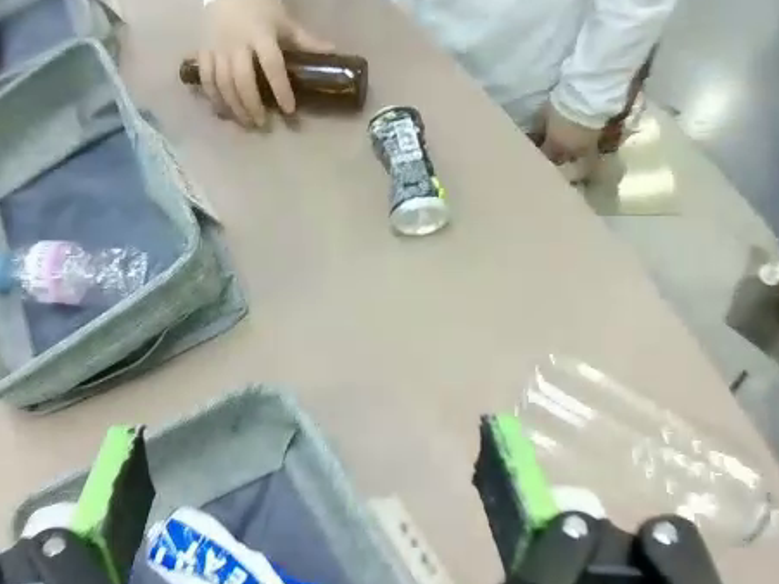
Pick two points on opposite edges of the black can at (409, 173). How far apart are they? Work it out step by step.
True size ≈ 11.7 cm
Edges: (393, 108), (424, 234)
Size in the image = √((424 − 393)² + (234 − 108)²) = 130 px
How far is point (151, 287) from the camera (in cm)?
42.0
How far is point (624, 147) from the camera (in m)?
1.532
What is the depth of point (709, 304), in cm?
132.1
